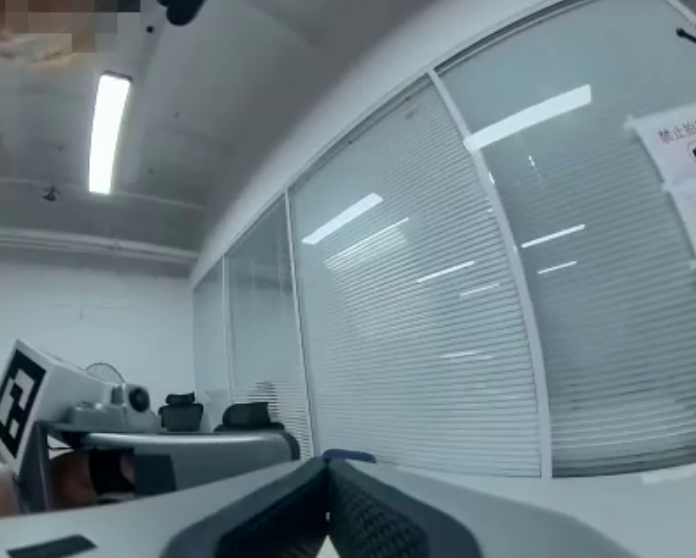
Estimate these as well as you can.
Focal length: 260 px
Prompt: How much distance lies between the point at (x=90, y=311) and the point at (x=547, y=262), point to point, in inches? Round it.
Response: 154 inches.

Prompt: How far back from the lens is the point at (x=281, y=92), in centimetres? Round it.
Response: 201 centimetres.

